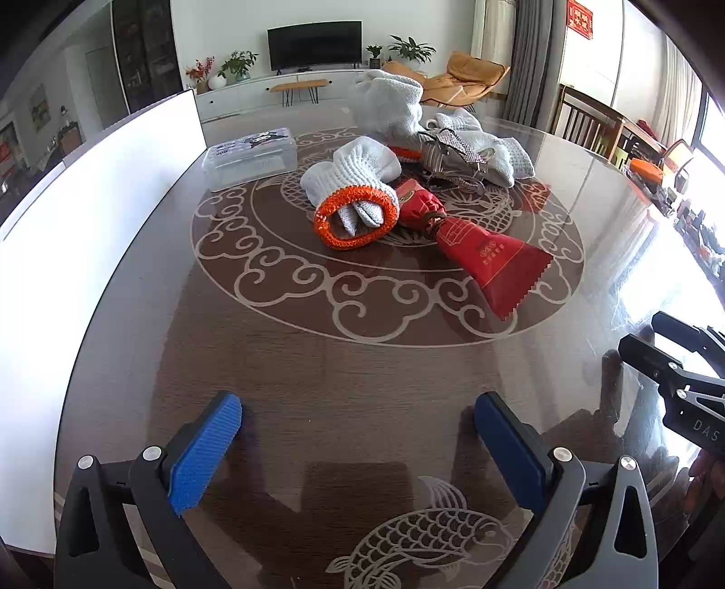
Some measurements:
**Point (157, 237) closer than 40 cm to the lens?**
yes

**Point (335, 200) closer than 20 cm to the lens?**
yes

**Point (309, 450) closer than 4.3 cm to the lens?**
no

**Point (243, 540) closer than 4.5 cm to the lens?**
no

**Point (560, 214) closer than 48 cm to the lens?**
yes

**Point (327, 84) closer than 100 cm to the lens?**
no

